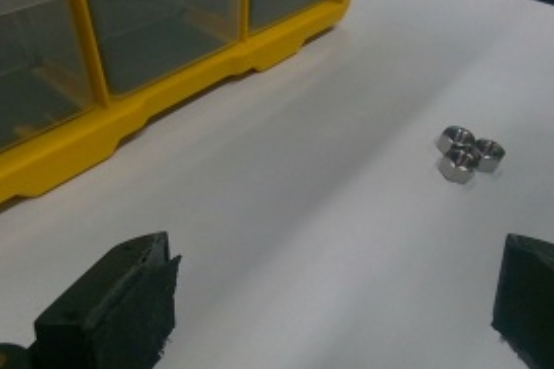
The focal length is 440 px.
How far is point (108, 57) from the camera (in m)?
0.242
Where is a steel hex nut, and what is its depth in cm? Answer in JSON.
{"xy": [459, 161], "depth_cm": 28.1}
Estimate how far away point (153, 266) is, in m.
0.080
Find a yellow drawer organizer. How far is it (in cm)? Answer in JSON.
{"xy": [19, 74], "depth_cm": 21.1}
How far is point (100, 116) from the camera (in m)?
0.253
